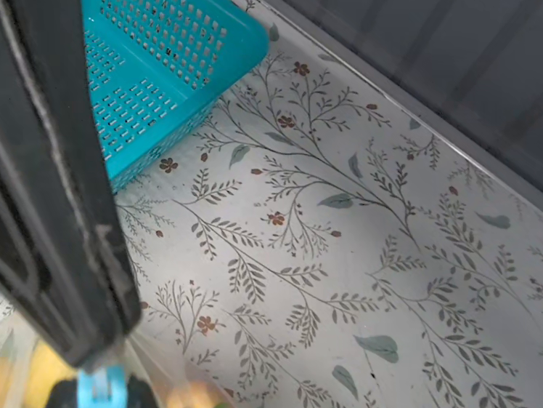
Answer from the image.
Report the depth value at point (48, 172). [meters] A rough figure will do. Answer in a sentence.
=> In this image, the depth of point (48, 172) is roughly 0.07 meters.
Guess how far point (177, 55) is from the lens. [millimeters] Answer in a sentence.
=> From the viewpoint of this photo, point (177, 55) is 493 millimeters away.
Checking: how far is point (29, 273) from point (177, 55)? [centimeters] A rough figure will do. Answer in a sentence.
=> From point (29, 273) to point (177, 55) it is 45 centimeters.
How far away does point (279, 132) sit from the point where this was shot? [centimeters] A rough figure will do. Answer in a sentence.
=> From the lens, point (279, 132) is about 52 centimeters away.
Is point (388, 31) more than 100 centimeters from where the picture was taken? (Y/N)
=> N
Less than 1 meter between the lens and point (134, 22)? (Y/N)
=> Y
